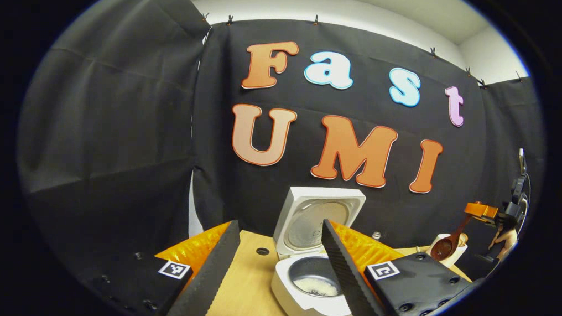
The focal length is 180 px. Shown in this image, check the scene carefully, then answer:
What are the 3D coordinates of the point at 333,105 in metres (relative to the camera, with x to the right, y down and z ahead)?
(0.235, -0.263, 0.727)

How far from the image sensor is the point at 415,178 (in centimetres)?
68.2

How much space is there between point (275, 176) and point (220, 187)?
1.150 feet

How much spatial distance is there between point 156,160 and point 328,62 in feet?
3.08

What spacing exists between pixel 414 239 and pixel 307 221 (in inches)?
33.16

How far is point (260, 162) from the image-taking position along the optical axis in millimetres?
827

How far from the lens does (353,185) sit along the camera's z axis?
744 mm

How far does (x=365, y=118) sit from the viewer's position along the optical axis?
70.6 cm

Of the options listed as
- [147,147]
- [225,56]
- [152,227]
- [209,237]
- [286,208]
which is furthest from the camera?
[225,56]

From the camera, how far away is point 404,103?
0.66 meters

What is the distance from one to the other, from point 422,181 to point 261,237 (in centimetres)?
87.6

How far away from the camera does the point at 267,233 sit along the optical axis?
2.880ft

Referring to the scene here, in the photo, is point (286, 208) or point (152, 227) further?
point (152, 227)

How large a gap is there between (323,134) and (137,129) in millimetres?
764

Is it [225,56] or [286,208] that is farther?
[225,56]

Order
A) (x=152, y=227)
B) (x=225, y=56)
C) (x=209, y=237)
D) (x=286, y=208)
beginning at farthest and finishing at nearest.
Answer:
(x=225, y=56)
(x=152, y=227)
(x=286, y=208)
(x=209, y=237)

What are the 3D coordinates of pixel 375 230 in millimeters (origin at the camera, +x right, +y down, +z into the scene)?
(482, 423, 738)

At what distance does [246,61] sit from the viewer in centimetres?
78.2

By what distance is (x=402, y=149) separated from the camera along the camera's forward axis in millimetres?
684

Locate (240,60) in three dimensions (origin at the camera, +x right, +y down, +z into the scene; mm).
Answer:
(-215, -587, 785)

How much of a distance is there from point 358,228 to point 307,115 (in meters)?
0.67

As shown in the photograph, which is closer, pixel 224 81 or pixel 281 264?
pixel 281 264

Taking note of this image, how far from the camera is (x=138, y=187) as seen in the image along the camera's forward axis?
0.52 meters
